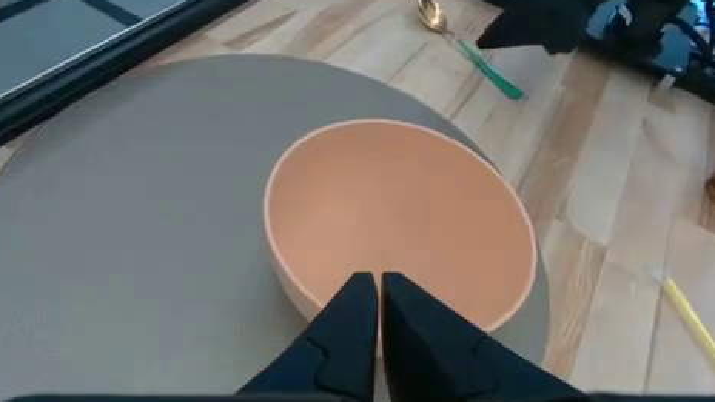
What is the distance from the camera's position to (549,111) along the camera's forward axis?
1.620 feet

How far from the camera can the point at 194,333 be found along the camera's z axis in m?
0.277

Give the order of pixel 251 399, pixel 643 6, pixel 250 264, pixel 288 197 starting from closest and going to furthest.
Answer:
pixel 251 399 → pixel 288 197 → pixel 250 264 → pixel 643 6

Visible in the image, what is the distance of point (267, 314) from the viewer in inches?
11.56

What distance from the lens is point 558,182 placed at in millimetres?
429

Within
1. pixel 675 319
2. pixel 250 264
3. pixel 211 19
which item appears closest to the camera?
pixel 250 264

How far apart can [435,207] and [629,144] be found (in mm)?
273

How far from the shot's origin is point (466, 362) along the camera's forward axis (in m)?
0.067

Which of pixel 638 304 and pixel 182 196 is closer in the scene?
pixel 182 196

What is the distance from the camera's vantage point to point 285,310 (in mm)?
298

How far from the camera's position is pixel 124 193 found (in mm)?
327

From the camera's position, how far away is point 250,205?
1.126 ft

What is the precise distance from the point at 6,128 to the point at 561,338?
402 millimetres

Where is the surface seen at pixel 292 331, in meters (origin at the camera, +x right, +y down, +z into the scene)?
(-0.039, 0.077, 0.290)

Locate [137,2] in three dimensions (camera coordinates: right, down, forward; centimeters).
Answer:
(-83.0, -75.0, 185.0)

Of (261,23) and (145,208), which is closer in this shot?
(145,208)

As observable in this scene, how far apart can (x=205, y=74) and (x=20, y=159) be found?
0.519 feet

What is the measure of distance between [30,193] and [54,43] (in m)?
1.607

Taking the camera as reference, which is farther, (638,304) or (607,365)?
(638,304)

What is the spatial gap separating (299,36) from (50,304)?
331mm

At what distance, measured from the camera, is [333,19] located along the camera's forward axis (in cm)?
52.0

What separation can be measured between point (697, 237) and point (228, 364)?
1.268 feet

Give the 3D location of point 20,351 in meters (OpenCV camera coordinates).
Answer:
(-0.177, 0.079, 0.250)
